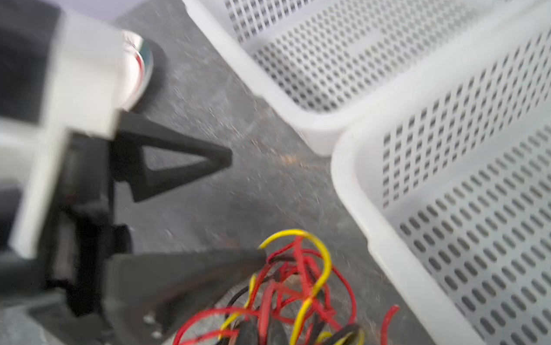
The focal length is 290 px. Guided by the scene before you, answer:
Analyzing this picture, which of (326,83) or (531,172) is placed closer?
(531,172)

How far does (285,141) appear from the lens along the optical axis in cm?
32.2

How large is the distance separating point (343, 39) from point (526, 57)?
0.631ft

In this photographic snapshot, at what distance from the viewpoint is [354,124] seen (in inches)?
7.59

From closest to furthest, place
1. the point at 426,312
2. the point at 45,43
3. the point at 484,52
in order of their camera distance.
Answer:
the point at 45,43
the point at 426,312
the point at 484,52

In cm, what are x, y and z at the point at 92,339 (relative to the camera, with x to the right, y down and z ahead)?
(-8.9, 7.6, 13.8)

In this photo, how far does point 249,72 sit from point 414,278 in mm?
170

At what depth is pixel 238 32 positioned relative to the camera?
374mm

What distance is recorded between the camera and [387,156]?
21.1 centimetres

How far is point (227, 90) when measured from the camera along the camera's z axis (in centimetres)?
37.1

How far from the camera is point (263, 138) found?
32.8 centimetres

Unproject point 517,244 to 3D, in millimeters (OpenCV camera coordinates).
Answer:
(186, 52, 240)

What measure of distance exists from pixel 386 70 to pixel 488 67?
13.7 cm

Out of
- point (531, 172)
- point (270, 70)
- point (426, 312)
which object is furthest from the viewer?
point (270, 70)

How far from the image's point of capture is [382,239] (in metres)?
0.16

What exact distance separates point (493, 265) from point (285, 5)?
0.35 m

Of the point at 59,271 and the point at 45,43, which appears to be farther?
the point at 59,271

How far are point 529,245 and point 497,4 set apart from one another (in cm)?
27.0

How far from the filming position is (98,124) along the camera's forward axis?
98 mm

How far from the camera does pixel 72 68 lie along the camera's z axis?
86 mm

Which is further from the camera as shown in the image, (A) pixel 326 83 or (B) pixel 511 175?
(A) pixel 326 83

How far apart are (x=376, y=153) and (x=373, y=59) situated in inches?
7.53

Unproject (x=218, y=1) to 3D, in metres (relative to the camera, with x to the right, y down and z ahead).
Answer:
(-0.069, -0.189, 0.341)
